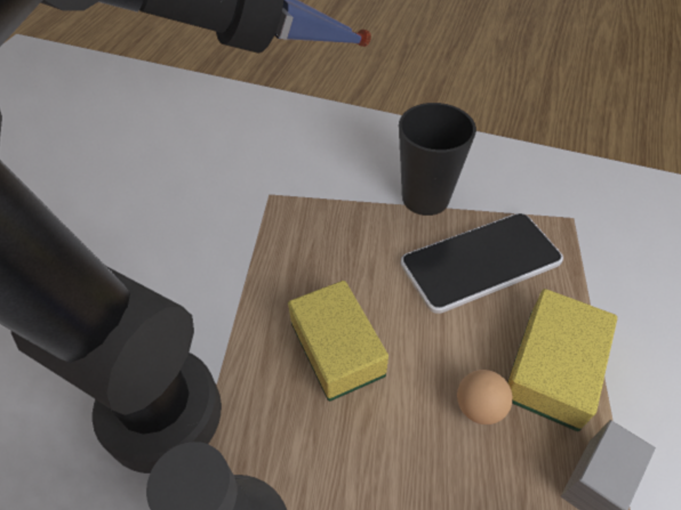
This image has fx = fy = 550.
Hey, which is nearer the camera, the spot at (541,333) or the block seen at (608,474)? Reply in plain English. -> Of the spot at (541,333) and the block seen at (608,474), the one in front from the camera's view is the block seen at (608,474).
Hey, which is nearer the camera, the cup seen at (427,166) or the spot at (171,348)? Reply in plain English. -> Of the cup seen at (427,166) and the spot at (171,348), the one in front from the camera's view is the spot at (171,348).
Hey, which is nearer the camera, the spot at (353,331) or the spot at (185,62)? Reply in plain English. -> Of the spot at (353,331) and the spot at (185,62), the one in front from the camera's view is the spot at (353,331).
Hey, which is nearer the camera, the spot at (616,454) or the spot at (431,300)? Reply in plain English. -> Of the spot at (616,454) and the spot at (431,300), the one in front from the camera's view is the spot at (616,454).
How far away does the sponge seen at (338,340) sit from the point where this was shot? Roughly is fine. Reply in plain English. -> The sponge seen at (338,340) sits 45 cm from the camera.
